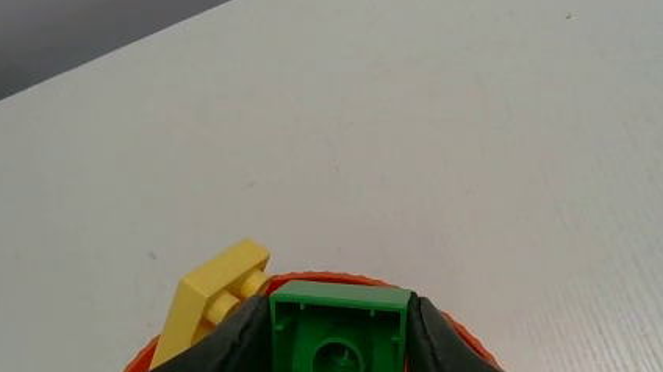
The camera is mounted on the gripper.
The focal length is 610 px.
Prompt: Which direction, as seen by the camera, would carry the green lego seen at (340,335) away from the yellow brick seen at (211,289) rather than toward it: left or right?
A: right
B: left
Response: A

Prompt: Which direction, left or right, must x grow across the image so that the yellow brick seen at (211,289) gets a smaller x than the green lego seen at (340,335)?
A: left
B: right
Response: B

